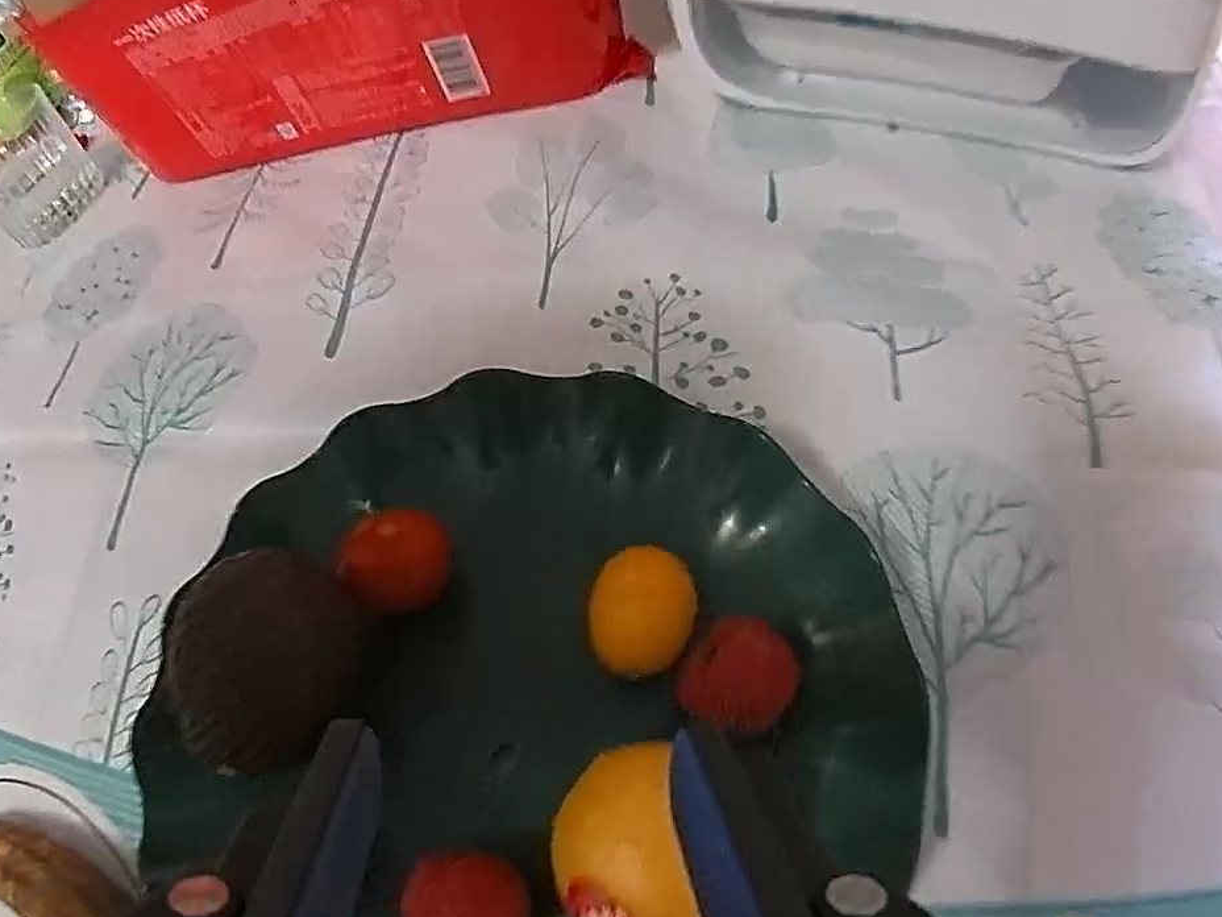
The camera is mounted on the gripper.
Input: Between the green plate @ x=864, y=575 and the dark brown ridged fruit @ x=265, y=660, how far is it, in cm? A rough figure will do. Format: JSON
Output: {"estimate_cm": 17}
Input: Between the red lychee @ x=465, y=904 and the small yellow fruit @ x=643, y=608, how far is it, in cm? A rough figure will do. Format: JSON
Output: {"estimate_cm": 9}
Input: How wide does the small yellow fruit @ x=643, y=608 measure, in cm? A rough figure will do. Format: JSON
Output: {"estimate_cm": 3}
